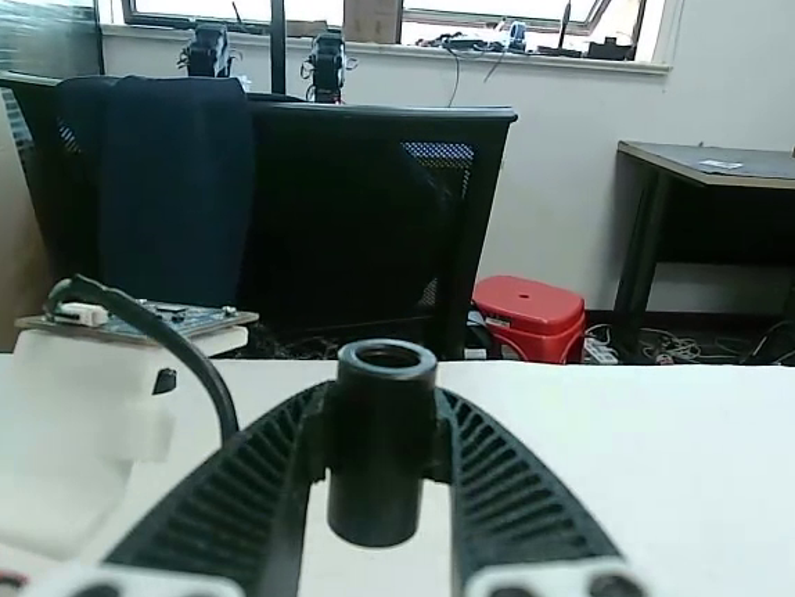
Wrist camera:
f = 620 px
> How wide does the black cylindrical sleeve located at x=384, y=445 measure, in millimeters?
22 millimeters
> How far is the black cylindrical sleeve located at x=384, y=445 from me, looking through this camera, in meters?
Close to 0.128 meters.
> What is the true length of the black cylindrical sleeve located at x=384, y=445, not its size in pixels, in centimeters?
About 4.5 centimeters, I think.
